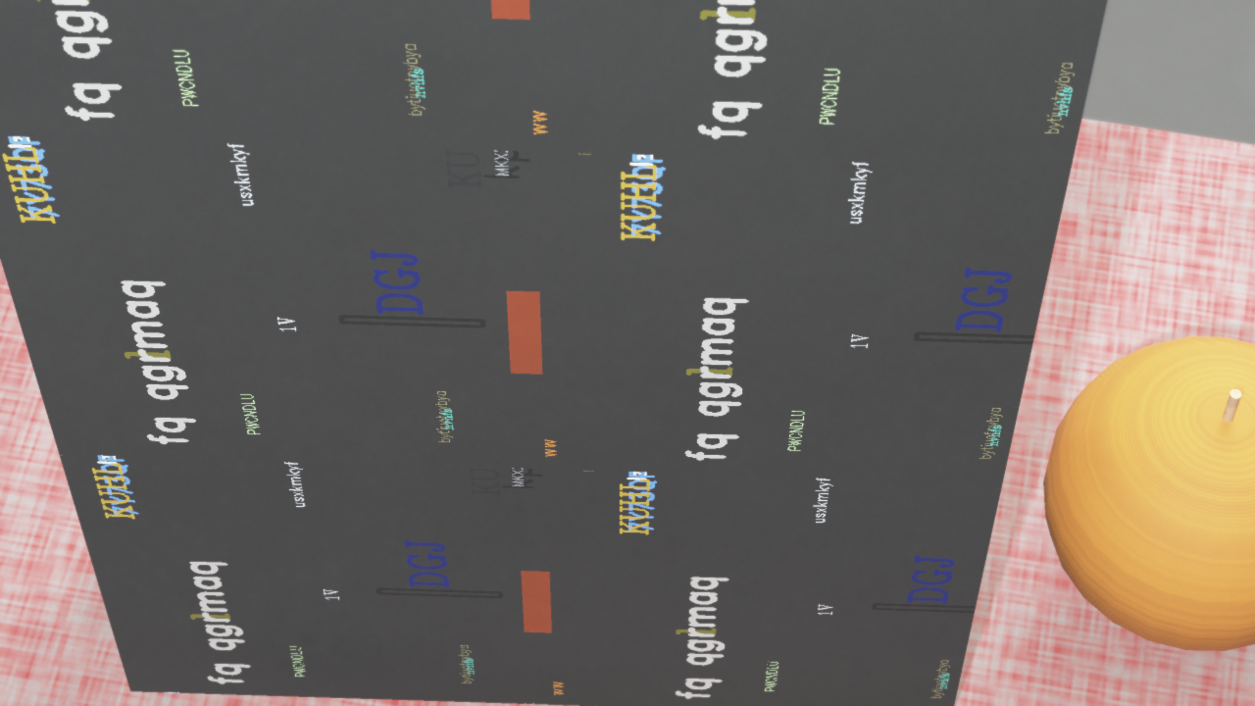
depth of the point at column 367, row 433 - 61.5 cm
depth of the point at column 1031, row 370 - 77.0 cm
depth of the point at column 890, row 417 - 60.3 cm
depth of the point at column 1067, row 560 - 70.5 cm
depth of the point at column 1242, row 587 - 68.0 cm
